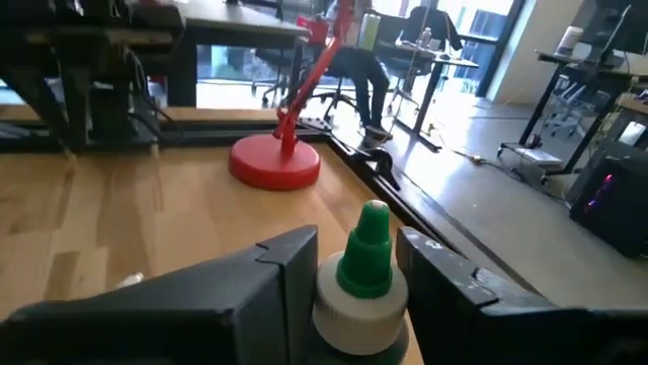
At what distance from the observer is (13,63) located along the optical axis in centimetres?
19.8

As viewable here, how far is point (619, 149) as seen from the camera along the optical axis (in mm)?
2394

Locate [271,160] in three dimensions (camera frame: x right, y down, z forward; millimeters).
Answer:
(-92, -34, 511)

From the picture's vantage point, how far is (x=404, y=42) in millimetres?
2797

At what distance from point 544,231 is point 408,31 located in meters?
2.018

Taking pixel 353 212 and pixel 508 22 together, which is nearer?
pixel 353 212

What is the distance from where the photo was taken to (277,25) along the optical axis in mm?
956

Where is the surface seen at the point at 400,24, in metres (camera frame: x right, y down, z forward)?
(0.556, -1.258, 2.601)

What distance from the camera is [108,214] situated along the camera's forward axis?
382 mm

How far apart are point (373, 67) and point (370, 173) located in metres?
2.600

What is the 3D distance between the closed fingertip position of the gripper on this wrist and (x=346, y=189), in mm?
426

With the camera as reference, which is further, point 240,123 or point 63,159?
point 240,123

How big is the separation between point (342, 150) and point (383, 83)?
2.565 m

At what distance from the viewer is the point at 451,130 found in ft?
11.833

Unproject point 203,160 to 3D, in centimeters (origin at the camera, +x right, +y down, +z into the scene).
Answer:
(-20.5, -3.5, 52.5)

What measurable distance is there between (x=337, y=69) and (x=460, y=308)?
3152 mm

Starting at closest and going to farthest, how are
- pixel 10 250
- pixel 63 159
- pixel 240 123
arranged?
pixel 10 250 → pixel 63 159 → pixel 240 123

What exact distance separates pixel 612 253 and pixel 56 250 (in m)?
2.829

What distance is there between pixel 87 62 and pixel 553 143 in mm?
4218

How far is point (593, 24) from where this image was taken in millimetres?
2538

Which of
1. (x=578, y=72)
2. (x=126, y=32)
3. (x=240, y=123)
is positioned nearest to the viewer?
(x=126, y=32)

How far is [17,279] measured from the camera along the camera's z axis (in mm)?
291

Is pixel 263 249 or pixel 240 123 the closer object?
pixel 263 249

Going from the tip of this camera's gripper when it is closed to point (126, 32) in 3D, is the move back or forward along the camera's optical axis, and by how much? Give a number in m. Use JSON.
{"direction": "forward", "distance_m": 0.132}

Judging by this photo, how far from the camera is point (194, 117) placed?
64.5 cm

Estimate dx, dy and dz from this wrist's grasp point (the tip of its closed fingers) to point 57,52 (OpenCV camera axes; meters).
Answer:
(-0.187, -0.103, 0.100)

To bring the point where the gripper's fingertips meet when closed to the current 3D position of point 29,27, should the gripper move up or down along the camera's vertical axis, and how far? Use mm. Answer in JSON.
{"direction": "up", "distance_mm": 115}
